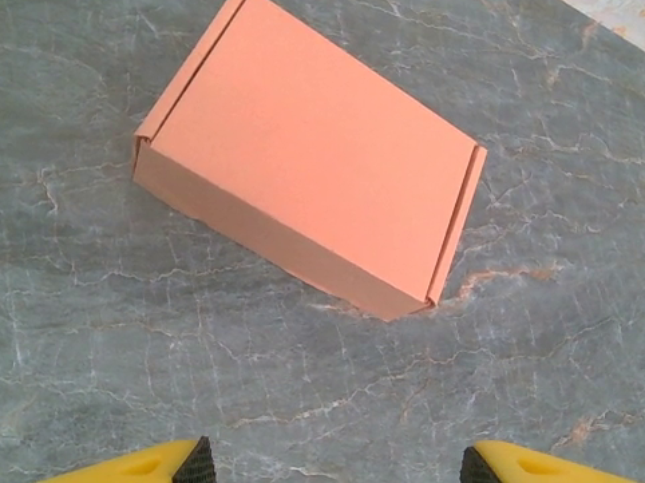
(1) Is the pink box more than 9 cm wide, edge to edge?
(a) No
(b) Yes
Solution: b
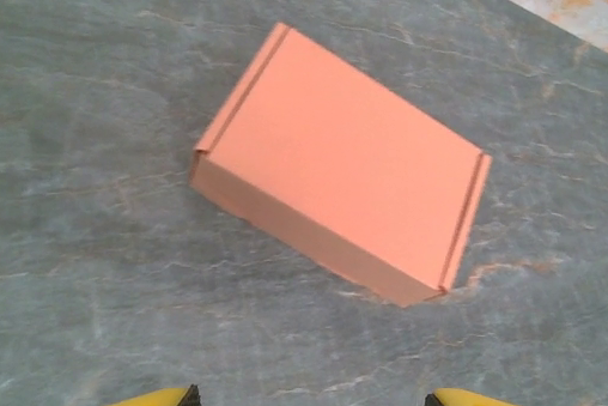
(2) Is the salmon folded box more than 30 cm wide, edge to edge?
(a) Yes
(b) No
Solution: b
